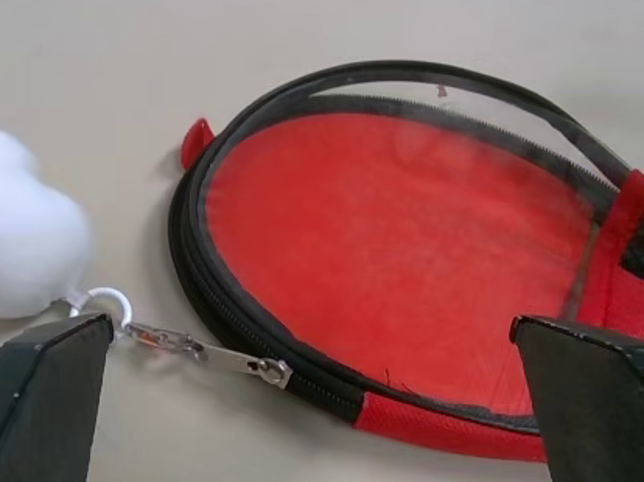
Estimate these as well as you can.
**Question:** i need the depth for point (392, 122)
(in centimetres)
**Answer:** 27.5 cm, roughly.

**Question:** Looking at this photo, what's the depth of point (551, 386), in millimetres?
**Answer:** 95 mm or so.

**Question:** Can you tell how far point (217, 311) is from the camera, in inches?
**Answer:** The camera is 7.6 in from point (217, 311).

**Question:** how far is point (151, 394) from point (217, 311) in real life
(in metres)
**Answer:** About 0.033 m.

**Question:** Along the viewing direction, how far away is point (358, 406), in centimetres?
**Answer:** Its depth is about 17.3 cm.

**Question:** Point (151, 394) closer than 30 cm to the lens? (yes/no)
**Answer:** yes

